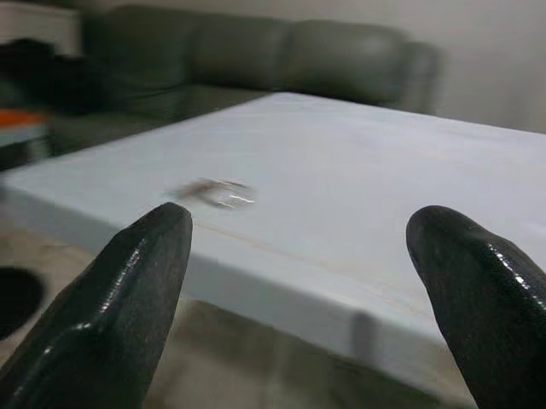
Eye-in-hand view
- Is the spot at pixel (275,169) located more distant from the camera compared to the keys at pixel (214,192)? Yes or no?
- yes
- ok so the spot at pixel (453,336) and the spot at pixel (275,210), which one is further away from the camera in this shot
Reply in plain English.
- Looking at the spot at pixel (453,336) and the spot at pixel (275,210), the one further back is the spot at pixel (275,210).
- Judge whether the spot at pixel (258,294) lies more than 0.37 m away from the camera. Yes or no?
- no
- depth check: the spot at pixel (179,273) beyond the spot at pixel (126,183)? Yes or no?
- no
